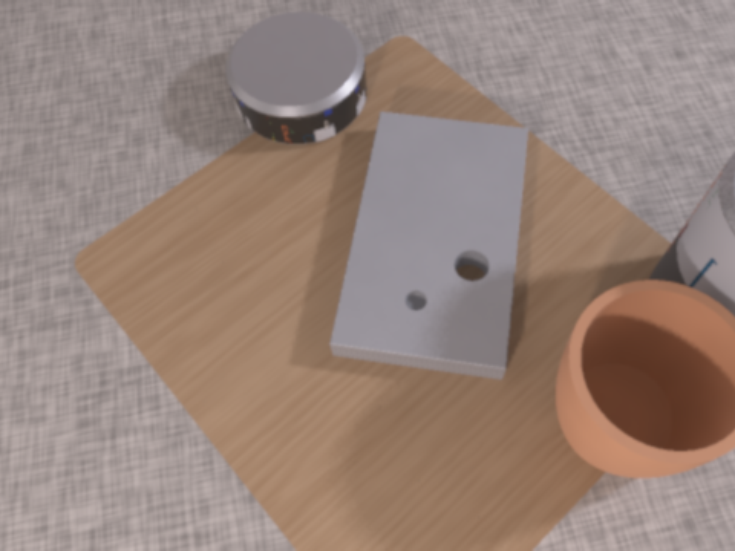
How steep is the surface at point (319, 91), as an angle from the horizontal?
1 deg.
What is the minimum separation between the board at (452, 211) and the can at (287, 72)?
0.6 in.
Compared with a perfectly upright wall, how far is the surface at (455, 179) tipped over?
90 deg.
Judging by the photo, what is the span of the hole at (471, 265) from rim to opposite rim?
0.8 in.
